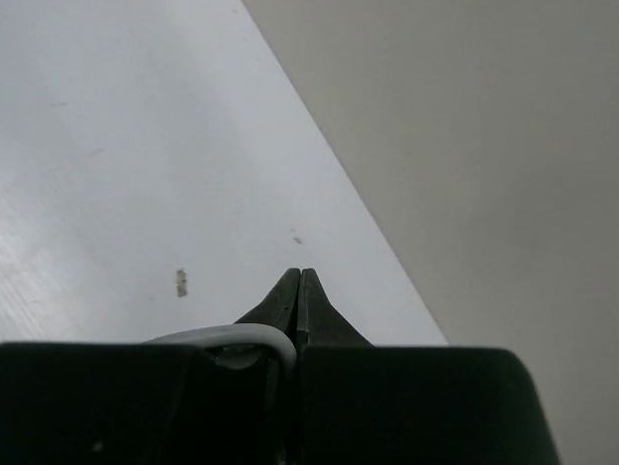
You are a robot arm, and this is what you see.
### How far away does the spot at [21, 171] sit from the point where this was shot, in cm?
39.5 cm

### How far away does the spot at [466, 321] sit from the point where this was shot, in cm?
57.7 cm

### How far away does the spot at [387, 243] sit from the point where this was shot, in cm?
62.4 cm

